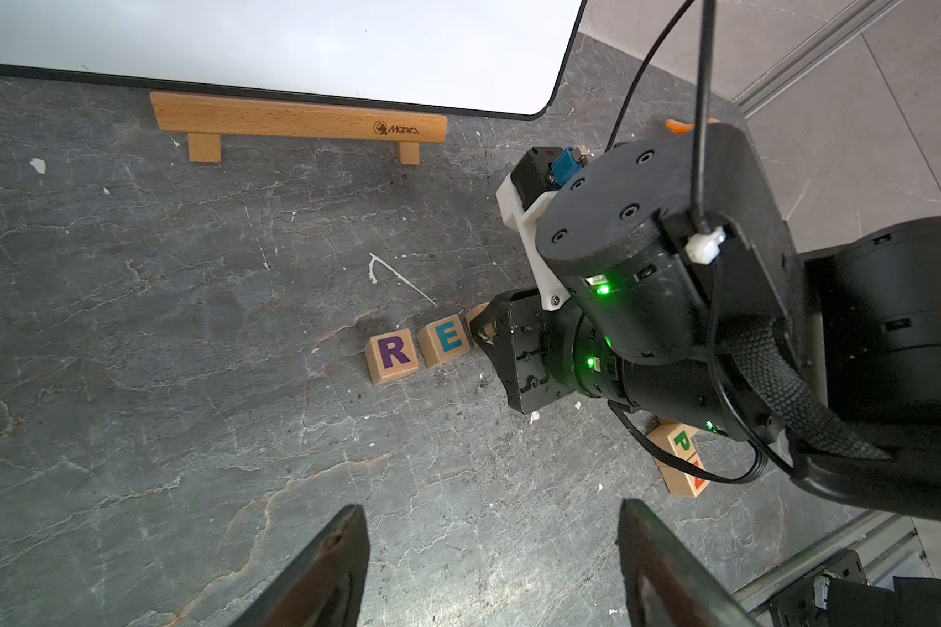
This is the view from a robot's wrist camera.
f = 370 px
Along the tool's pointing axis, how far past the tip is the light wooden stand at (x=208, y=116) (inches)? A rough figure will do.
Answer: 8 inches
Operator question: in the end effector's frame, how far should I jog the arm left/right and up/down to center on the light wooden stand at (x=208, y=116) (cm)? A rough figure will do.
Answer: left by 18 centimetres, up by 9 centimetres
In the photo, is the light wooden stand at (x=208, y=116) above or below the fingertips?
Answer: above
